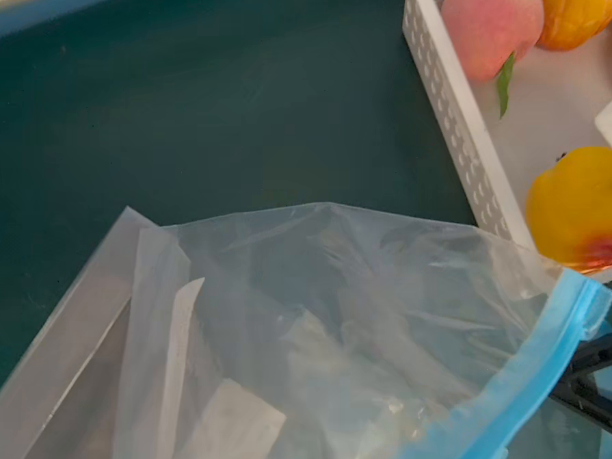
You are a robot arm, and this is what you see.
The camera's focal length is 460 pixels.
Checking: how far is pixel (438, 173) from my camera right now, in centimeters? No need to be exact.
Roughly 35 cm.

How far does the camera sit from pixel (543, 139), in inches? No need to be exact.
About 14 in.

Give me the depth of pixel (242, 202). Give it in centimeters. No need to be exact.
The camera is 36 cm from pixel (242, 202).

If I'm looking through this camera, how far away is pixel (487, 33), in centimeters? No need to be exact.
Around 31 cm.

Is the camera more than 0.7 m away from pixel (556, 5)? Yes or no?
No.

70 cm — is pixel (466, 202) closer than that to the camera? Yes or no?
Yes.

